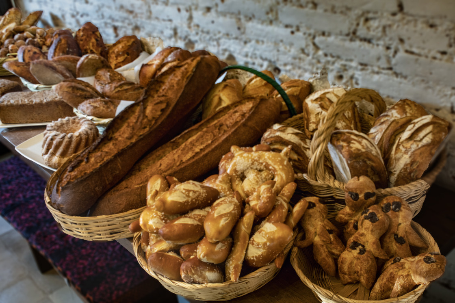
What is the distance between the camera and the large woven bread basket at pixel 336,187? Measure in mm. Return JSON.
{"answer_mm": 841}
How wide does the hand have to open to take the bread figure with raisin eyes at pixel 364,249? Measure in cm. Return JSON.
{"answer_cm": 7.7}
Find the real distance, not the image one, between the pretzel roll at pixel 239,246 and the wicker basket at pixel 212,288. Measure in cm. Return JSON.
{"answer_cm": 8.6}
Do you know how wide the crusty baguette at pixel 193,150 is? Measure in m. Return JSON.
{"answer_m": 0.118}
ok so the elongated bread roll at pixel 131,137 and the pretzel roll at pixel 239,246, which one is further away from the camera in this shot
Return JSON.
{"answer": "elongated bread roll"}
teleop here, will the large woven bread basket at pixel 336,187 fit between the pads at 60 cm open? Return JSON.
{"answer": true}
